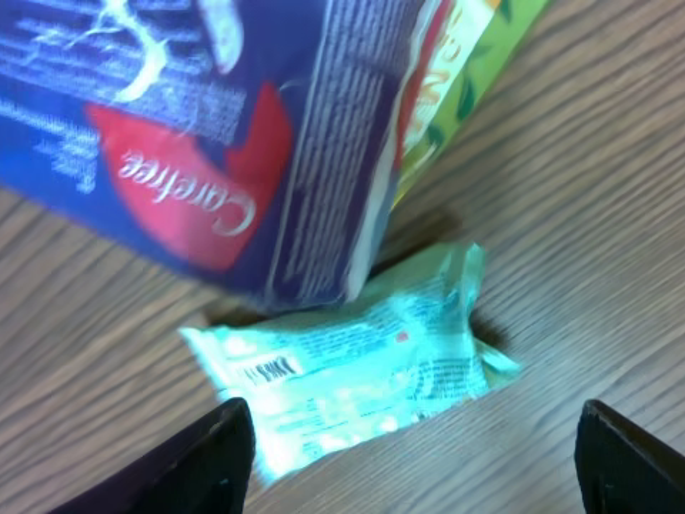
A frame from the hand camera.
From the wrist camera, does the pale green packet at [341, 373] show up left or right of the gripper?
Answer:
left
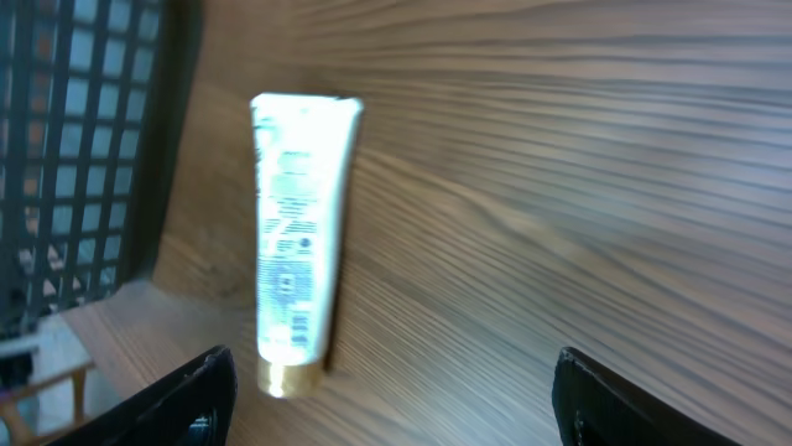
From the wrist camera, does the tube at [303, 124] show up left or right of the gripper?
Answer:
left
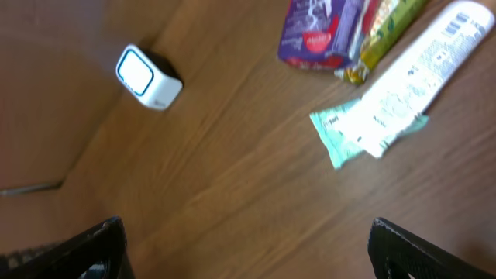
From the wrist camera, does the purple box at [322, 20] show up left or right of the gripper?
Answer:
right
